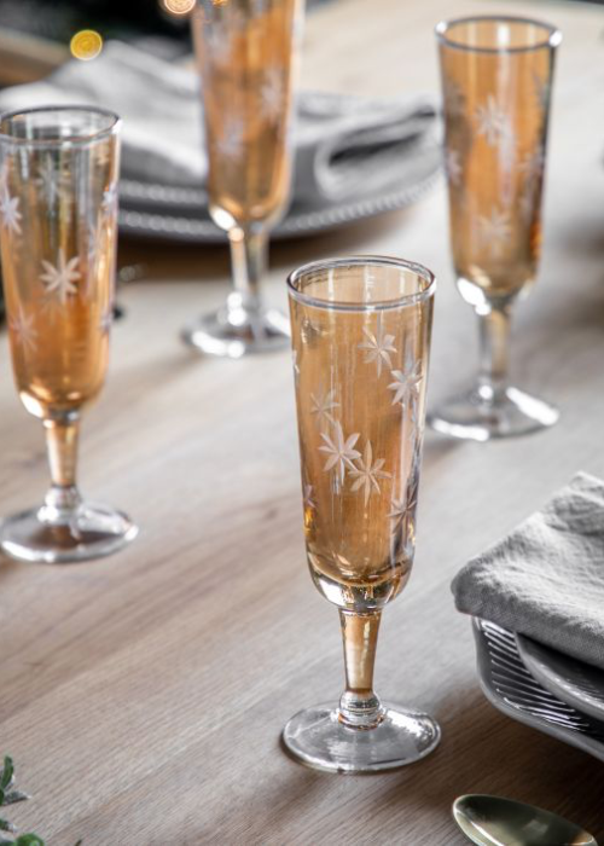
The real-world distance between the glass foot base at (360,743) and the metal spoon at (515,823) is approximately 8 cm.
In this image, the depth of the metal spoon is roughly 75 cm.
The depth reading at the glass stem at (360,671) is 80 cm.
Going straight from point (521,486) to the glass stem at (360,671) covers 23 cm.
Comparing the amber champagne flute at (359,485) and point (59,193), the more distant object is point (59,193).
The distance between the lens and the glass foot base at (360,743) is 80 cm.
